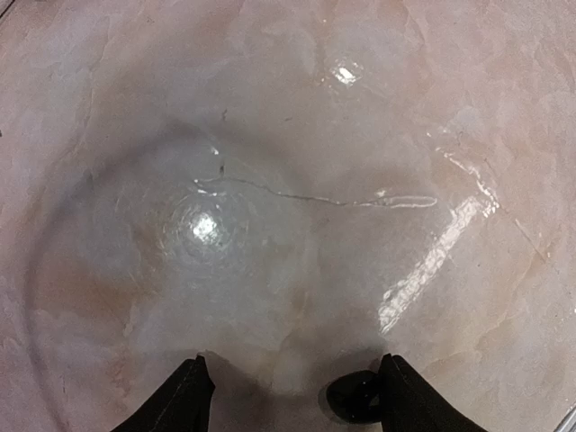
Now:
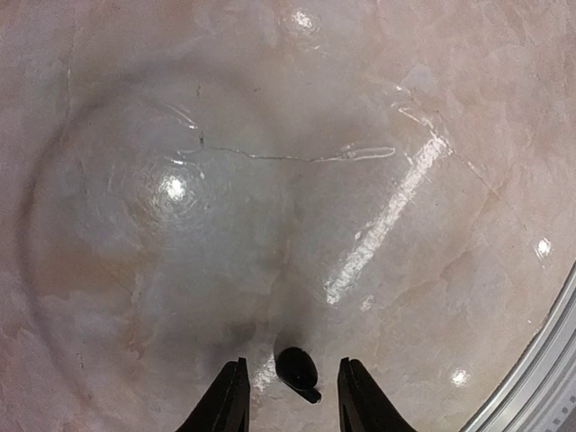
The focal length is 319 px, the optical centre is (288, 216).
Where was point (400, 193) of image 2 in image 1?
[440, 250]
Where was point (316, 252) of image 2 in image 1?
[337, 309]
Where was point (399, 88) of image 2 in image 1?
[444, 131]
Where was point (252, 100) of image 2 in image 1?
[282, 130]
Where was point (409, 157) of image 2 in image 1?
[452, 210]
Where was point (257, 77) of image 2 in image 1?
[290, 106]
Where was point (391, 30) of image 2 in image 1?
[438, 67]
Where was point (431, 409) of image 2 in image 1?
out of view
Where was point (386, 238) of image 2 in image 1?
[419, 300]
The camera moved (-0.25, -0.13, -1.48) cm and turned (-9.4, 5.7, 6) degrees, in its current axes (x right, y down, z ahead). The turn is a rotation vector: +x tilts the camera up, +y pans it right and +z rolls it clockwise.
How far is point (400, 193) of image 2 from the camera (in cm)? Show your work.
Match in image 1: (440, 250)
Lens distortion: too large to triangulate
Depth by eye ≈ 11.9 cm
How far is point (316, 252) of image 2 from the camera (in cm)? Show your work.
Match in image 1: (337, 309)
Lens distortion: small
Without the rotation = (337, 309) rotated by (9.4, -5.7, -6) degrees = (310, 250)
Disparity in x = 310 − 316 = -6 px, too small to triangulate
Depth by eye ≈ 11.8 cm
